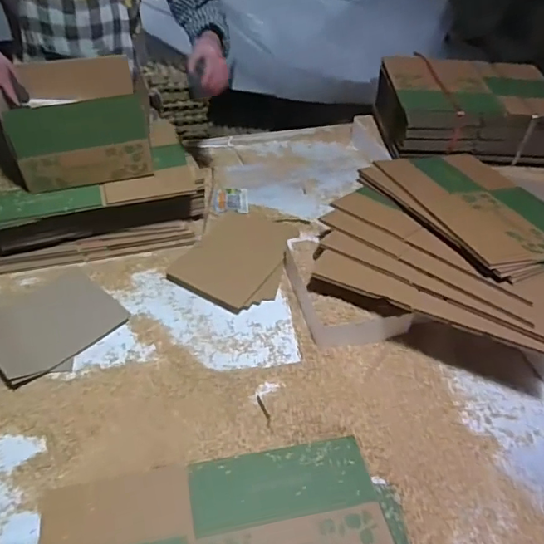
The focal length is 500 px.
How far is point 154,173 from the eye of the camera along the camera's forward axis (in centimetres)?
103.1

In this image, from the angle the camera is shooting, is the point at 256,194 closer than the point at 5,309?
No

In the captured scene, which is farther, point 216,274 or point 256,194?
point 256,194

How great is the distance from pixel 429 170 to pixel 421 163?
0.028 m

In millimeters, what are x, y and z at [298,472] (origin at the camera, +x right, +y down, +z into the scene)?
(36, 276, 698)

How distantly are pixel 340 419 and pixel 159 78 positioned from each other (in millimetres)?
1950

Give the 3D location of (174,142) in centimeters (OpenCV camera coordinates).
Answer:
(-22.2, -29.7, 113.1)

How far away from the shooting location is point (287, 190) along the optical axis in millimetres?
1312

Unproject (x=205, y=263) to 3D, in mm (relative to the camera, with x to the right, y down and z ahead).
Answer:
(-142, -18, 1062)

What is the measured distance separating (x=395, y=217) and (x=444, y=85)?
481 millimetres

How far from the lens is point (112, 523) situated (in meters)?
0.632

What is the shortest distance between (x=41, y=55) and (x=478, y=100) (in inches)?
39.50

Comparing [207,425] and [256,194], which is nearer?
[207,425]

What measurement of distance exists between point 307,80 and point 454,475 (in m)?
1.957

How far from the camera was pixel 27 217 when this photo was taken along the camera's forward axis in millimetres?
918

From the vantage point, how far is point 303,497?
2.232ft

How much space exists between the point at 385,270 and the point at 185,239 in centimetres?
44.5

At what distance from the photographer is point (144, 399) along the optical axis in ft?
2.692

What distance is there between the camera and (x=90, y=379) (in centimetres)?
84.4

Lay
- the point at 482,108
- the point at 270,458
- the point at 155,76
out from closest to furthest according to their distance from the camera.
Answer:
the point at 270,458 < the point at 482,108 < the point at 155,76

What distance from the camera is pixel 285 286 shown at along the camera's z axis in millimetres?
1046

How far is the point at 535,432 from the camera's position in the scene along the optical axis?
2.804 feet

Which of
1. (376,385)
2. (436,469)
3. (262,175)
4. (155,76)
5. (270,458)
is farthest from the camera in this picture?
(155,76)
